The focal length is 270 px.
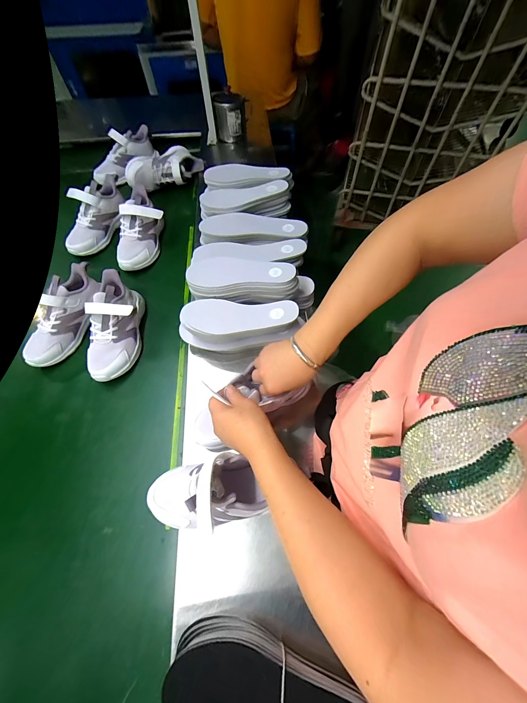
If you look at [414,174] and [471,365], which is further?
[414,174]

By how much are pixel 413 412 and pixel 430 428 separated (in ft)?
0.053

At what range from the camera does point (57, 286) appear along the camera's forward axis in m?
0.497

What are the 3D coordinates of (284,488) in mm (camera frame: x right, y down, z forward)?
(20, 132, 257)

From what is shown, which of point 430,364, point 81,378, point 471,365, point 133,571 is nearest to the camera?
point 471,365

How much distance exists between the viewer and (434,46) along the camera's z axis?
38.91 inches

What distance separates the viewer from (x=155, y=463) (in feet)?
1.470

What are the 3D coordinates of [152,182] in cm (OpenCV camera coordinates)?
(-32.0, -48.5, 76.9)

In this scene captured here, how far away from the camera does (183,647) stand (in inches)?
11.49

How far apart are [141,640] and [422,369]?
47.3 cm

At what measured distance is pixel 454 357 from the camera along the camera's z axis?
176 millimetres

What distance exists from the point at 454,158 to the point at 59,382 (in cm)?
163.7

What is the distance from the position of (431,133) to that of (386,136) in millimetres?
176

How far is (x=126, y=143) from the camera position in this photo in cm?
79.2

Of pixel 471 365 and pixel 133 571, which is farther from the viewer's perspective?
pixel 133 571

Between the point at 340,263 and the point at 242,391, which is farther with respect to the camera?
the point at 340,263

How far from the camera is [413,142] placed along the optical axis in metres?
1.200

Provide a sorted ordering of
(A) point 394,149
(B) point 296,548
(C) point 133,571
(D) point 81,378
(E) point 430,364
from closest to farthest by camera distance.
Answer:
(E) point 430,364
(B) point 296,548
(C) point 133,571
(D) point 81,378
(A) point 394,149

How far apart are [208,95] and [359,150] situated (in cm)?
81.9

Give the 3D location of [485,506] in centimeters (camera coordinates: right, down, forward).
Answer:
(11.0, 7.6, 13.2)

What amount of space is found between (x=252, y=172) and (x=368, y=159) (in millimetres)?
963

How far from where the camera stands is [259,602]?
33.9cm

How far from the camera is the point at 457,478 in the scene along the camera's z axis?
148 mm
